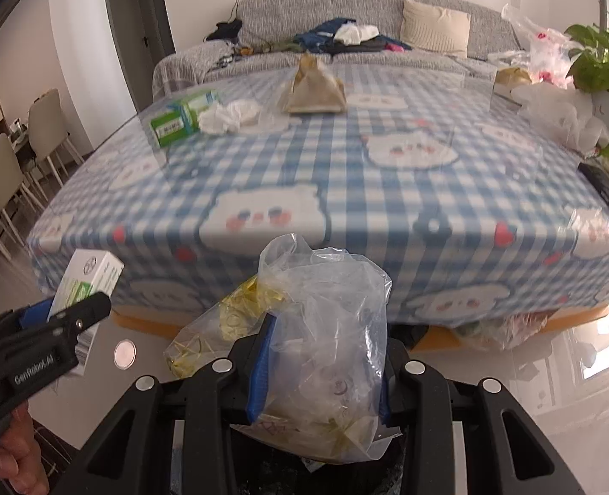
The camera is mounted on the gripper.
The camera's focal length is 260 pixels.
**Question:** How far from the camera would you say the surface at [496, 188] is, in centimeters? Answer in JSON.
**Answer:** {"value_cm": 19.1}

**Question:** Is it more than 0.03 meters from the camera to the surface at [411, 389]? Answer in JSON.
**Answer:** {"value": true}

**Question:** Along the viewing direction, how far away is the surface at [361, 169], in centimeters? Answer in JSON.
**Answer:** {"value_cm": 22.3}

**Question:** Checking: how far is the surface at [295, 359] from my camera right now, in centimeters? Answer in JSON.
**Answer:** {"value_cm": 9.0}

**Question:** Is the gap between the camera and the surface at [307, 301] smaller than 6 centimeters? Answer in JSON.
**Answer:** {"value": false}

